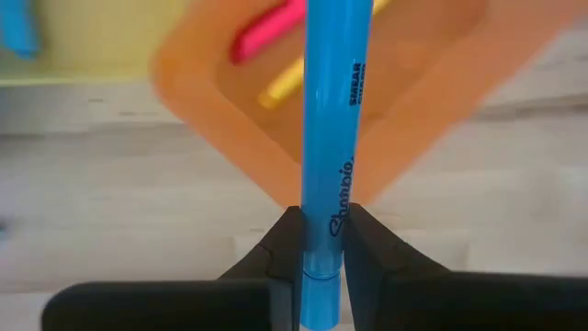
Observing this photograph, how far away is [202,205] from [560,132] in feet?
0.888

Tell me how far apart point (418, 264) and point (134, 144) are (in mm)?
216

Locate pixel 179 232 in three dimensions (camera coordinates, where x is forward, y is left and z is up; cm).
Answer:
(24.1, 9.1, -5.2)

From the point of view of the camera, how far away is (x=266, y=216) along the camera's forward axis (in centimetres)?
23.6

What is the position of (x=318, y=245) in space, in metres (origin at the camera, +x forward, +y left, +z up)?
(0.100, -0.009, -0.026)

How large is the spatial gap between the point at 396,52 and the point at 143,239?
239 mm

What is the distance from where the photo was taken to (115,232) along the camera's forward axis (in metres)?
0.242

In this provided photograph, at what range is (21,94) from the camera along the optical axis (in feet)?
0.687

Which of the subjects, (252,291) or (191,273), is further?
(191,273)

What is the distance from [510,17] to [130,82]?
25.6cm

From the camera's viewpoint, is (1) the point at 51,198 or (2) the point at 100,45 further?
(1) the point at 51,198

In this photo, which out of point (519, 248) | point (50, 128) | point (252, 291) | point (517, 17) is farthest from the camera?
point (519, 248)

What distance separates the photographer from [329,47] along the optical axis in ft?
0.258

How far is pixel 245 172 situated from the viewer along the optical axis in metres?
0.225

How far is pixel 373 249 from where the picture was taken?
0.232 feet

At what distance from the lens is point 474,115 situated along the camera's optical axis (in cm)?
20.9

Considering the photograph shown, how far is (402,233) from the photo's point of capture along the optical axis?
0.239m
